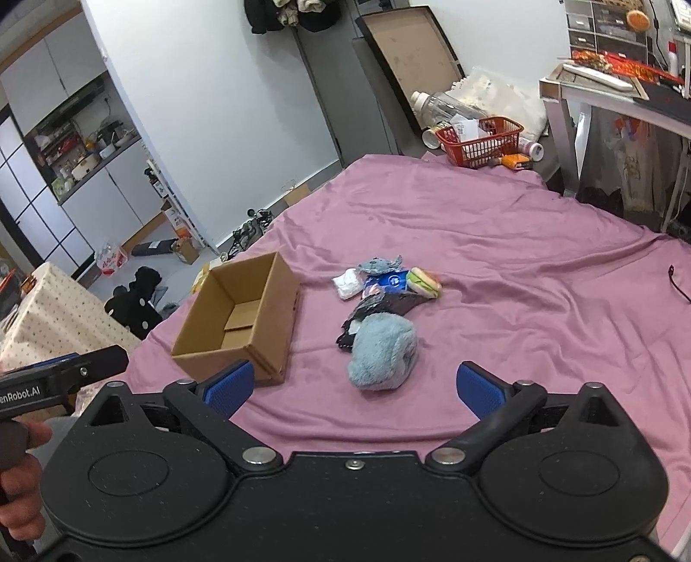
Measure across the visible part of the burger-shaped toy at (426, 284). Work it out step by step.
True size ≈ 5.4 cm
Edge pixels: (406, 275), (441, 292)
Size in pixels = √((441 − 406)² + (292 − 275)²) = 39 px
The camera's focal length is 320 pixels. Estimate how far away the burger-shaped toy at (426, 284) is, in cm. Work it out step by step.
Depth = focal length × true size / size in pixels = 320 × 5.4 / 39 = 44.3 cm
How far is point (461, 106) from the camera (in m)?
0.770
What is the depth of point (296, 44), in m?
1.345
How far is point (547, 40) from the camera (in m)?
0.613
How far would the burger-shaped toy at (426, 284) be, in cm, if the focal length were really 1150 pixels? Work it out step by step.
Depth = focal length × true size / size in pixels = 1150 × 5.4 / 39 = 159.2 cm
